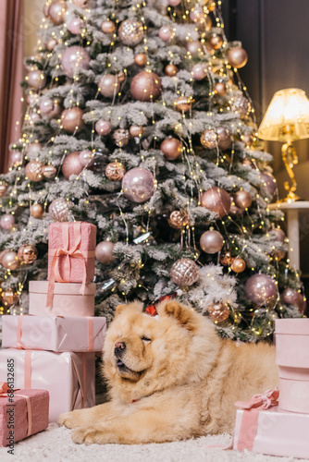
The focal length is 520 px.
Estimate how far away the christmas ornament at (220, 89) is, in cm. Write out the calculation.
Edge pixels: (220, 82), (220, 96)
Real span ≈ 7.5 cm
Span in the image = 96 - 82 = 14 px
Depth = focal length * real span / span in the image = 520 * 7.5 / 14 = 278.6 cm
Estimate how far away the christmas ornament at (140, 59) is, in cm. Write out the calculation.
Edge pixels: (141, 53), (141, 66)
Real span ≈ 7.2 cm
Span in the image = 66 - 53 = 13 px
Depth = focal length * real span / span in the image = 520 * 7.2 / 13 = 288.0 cm
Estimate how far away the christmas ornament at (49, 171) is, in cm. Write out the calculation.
Edge pixels: (49, 164), (49, 179)
Real span ≈ 7.2 cm
Span in the image = 179 - 164 = 15 px
Depth = focal length * real span / span in the image = 520 * 7.2 / 15 = 249.6 cm
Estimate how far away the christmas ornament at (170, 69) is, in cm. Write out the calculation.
Edge pixels: (170, 63), (170, 76)
Real span ≈ 7.2 cm
Span in the image = 76 - 63 = 13 px
Depth = focal length * real span / span in the image = 520 * 7.2 / 13 = 288.0 cm
